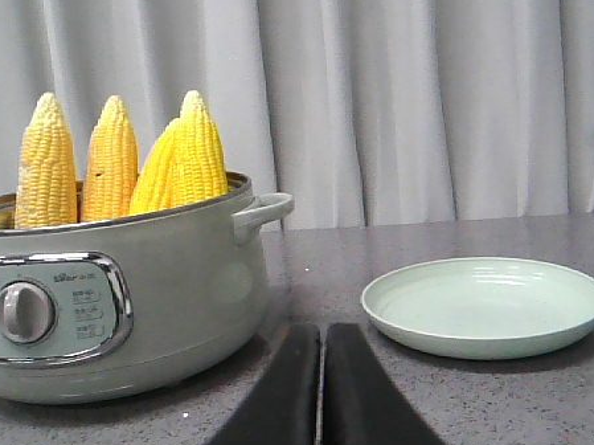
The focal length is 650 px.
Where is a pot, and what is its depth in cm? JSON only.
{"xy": [105, 309], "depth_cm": 42.4}
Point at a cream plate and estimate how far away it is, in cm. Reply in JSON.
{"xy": [458, 307], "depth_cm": 57.2}
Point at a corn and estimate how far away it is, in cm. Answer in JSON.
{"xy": [46, 195], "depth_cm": 55.7}
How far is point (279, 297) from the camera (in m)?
0.666
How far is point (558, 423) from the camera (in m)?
0.397
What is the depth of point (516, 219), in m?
0.905
